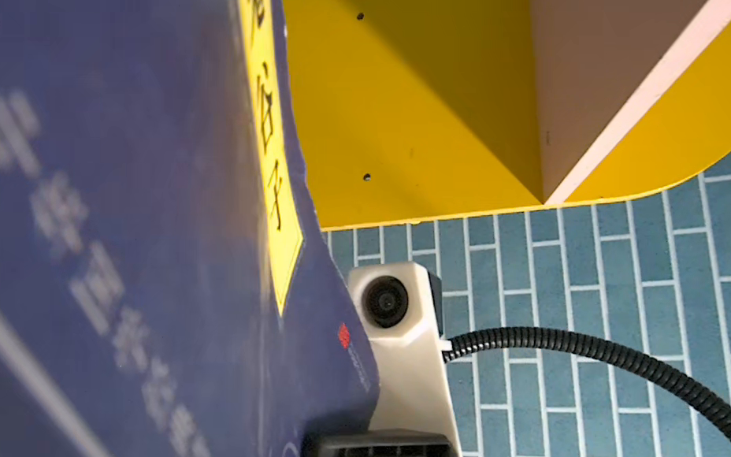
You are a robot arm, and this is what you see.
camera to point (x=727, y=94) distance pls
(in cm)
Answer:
About 43.4 cm.
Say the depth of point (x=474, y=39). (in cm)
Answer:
45.9 cm or so.
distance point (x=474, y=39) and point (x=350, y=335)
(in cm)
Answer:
~32.4 cm
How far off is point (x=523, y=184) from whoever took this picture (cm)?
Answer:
Looks like 43.6 cm.
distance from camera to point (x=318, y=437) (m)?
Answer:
Its depth is about 0.166 m.
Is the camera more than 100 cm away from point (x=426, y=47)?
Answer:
No
